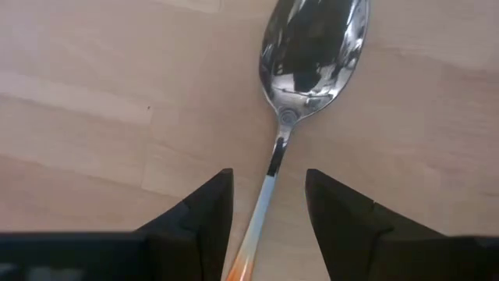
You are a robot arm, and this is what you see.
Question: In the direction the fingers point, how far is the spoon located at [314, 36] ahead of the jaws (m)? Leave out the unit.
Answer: 0.026

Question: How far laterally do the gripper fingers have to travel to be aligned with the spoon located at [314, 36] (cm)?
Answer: 1.8 right

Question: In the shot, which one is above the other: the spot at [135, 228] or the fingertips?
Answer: the fingertips

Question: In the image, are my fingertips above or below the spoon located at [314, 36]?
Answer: below

